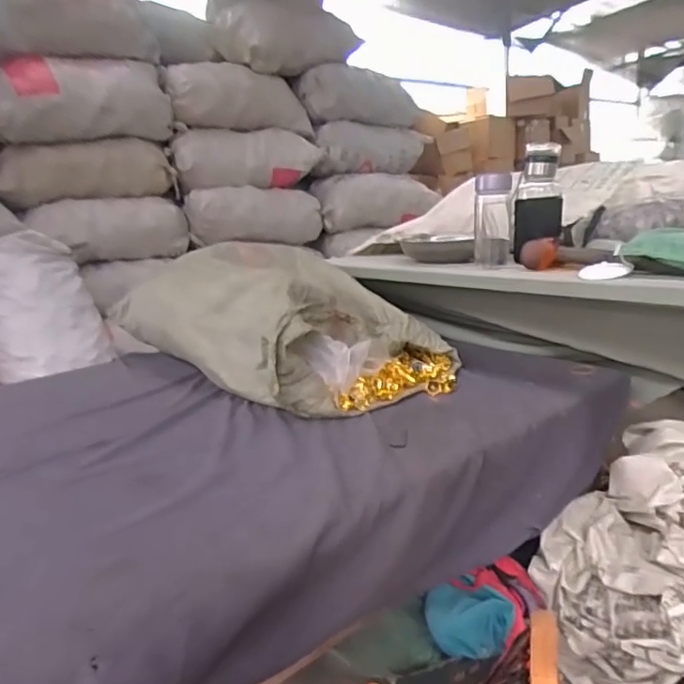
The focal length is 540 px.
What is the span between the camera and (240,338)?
3.374 feet

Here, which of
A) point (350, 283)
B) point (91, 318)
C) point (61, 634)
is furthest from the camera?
point (91, 318)

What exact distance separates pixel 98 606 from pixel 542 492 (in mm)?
623

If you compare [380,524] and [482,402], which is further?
[482,402]

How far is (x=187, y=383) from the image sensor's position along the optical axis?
1.155 metres

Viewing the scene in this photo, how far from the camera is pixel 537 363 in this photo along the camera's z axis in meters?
1.040

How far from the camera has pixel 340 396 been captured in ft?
2.813

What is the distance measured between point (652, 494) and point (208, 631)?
71.6cm

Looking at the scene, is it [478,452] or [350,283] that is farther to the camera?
[350,283]

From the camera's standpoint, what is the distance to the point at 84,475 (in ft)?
2.281

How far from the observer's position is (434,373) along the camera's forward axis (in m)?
0.973

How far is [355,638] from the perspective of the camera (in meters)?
0.852

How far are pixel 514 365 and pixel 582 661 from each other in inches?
20.57

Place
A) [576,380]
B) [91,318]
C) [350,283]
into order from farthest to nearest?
[91,318]
[350,283]
[576,380]

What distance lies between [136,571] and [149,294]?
74.8 cm

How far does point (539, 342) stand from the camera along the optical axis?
44.25 inches

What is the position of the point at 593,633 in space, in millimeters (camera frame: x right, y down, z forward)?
(389, 452, 820)

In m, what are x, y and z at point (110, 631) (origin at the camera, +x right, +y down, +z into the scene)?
(-0.195, 0.244, 0.447)

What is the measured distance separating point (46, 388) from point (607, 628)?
3.428 feet

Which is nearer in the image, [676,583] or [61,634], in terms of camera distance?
[61,634]

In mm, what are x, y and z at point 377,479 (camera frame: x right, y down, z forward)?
(43, 168, 654)

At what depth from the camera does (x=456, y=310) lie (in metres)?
1.178

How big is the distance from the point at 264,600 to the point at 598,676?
0.689 meters
